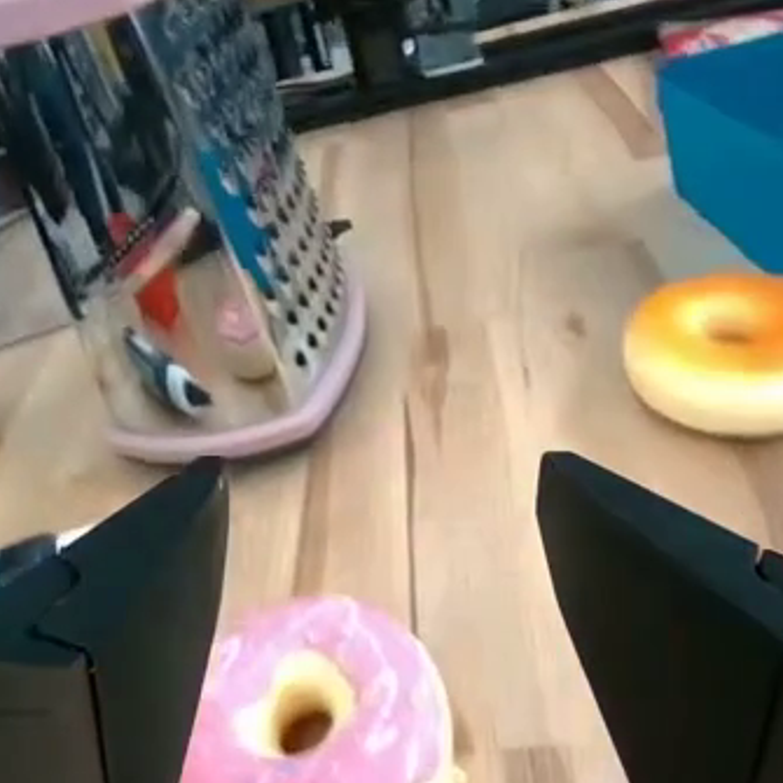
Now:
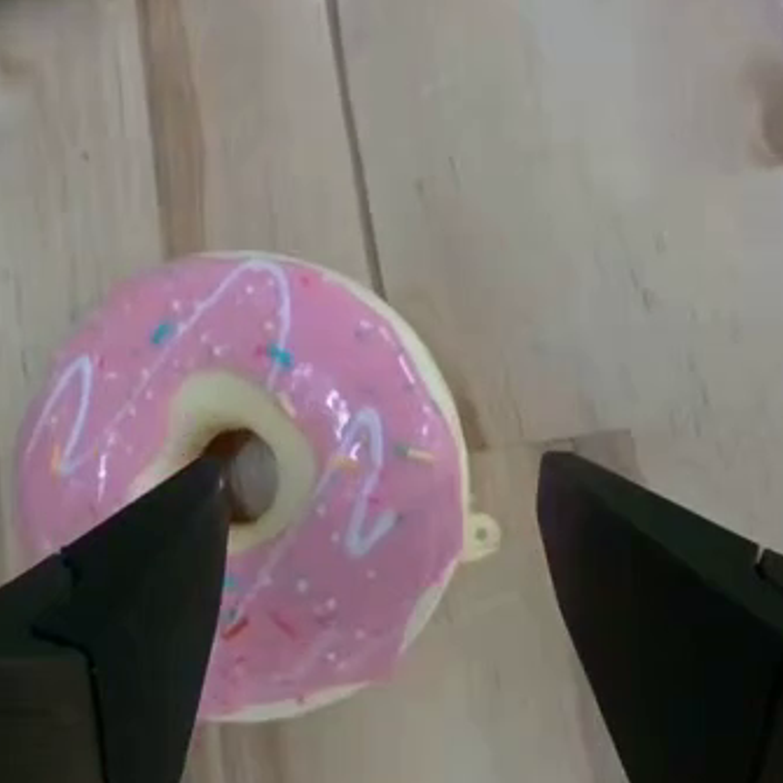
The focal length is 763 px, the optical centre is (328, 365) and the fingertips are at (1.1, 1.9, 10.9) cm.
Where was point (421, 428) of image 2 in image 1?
[422, 691]
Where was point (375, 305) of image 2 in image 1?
[408, 634]
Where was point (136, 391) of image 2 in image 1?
[260, 657]
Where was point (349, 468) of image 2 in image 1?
[374, 704]
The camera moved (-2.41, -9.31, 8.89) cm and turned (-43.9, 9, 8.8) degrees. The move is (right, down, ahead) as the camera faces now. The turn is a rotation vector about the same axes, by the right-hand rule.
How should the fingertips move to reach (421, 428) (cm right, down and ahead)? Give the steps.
Same point in image 1: (422, 691)
Lens distortion: small
With the camera's turn undone = (422, 691) rotated by (43.9, -9, -8.8) degrees = (297, 68)
Parallax in y = 68 − 428 = -360 px
Pixels from centre = 68 − 365 = -297 px
Depth = (focal length × move down − pixels from centre × move ahead) ÷ parallax = (763 × (-9.31) − (-297) × 8.89) ÷ (-360) = (-7103.53 − (-2640.33)) ÷ (-360) = -4463.2 ÷ (-360) = 12.4 cm
Right of the camera = (x − centre x) × depth ÷ focal length = (421 − 328) × 12.4 ÷ 763 = 1.5 cm
Down from the camera = (y − centre y) × depth ÷ focal length = (428 − 365) × 12.4 ÷ 763 = 1.0 cm
From the fingertips = (right, down, depth) − fingertips = (1.5, 1.0, 12.4) − (1.1, 1.9, 10.9) = (0.4, -0.9, 1.5) cm
Between the fingers? no
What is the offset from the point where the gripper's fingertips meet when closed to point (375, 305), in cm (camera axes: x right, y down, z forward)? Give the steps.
Same point in image 1: (408, 634)
Lens distortion: small
With the camera's turn undone = (408, 634) rotated by (43.9, -9, -8.8) degrees = (276, 12)
Parallax in y = 12 − 305 = -293 px
Pixels from centre = 12 − 365 = -353 px
Depth = (focal length × move down − pixels from centre × move ahead) ÷ parallax = (763 × (-9.31) − (-353) × 8.89) ÷ (-293) = (-7103.53 − (-3138.17)) ÷ (-293) = -3965.36 ÷ (-293) = 13.5 cm
Right of the camera = (x − centre x) × depth ÷ focal length = (375 − 328) × 13.5 ÷ 763 = 0.8 cm
Down from the camera = (y − centre y) × depth ÷ focal length = (305 − 365) × 13.5 ÷ 763 = -1.1 cm
From the fingertips = (right, down, depth) − fingertips = (0.8, -1.1, 13.5) − (1.1, 1.9, 10.9) = (-0.3, -3.0, 2.6) cm
Between the fingers? no
